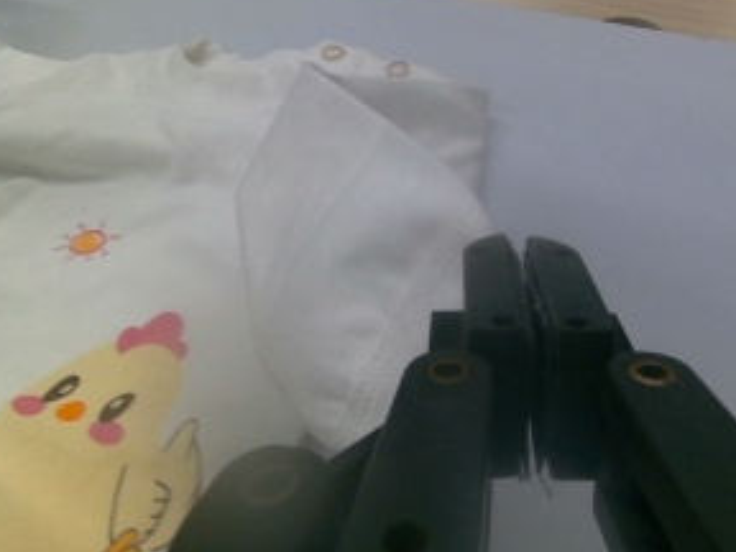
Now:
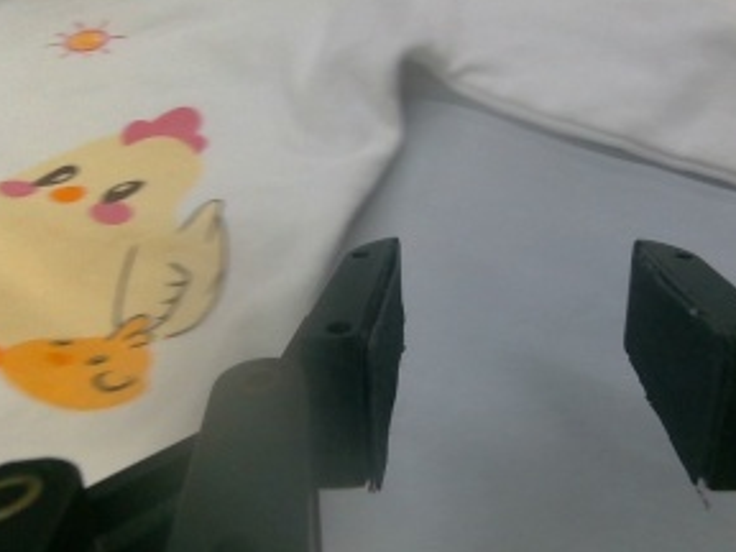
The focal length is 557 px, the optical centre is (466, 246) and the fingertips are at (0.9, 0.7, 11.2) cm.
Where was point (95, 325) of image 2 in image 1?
[94, 541]
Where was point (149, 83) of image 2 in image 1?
[139, 286]
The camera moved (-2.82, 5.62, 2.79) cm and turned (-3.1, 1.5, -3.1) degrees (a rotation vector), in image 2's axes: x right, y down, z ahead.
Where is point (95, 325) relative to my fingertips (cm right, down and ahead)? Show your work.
Same point in image 1: (94, 541)
Lens distortion: small
Without the rotation = (94, 541) rotated by (3.1, -1.5, 3.1) degrees = (68, 488)
Disparity in y = 488 − 325 = 163 px
Pixels from centre = 488 − 246 = 242 px
Depth = (focal length × move down − pixels from centre × move ahead) / disparity = (557 × 5.62 − 242 × 2.79) / 163 = (3130.34 − 675.18) / 163 = 2455.16 / 163 = 15.1 cm
Right of the camera ≈ -10.2 cm
Down from the camera ≈ 2.2 cm
Offset = (right, down, depth) − fingertips = (-10.2, 2.2, 15.1) − (0.9, 0.7, 11.2) = (-11.1, 1.5, 3.9) cm
Between the fingers? no
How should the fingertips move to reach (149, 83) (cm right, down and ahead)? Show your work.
Same point in image 1: (139, 286)
Lens distortion: small
Without the rotation = (139, 286) rotated by (3.1, -1.5, 3.1) degrees = (119, 238)
Disparity in y = 238 − 83 = 155 px
Pixels from centre = 238 − 246 = -8 px
Depth = (focal length × move down − pixels from centre × move ahead) / disparity = (557 × 5.62 − (-8) × 2.79) / 155 = (3130.34 − (-22.32)) / 155 = 3152.66 / 155 = 20.3 cm
Right of the camera ≈ -11.7 cm
Down from the camera ≈ -6.0 cm
Offset = (right, down, depth) − fingertips = (-11.7, -6.0, 20.3) − (0.9, 0.7, 11.2) = (-12.6, -6.7, 9.1) cm
Between the fingers? no
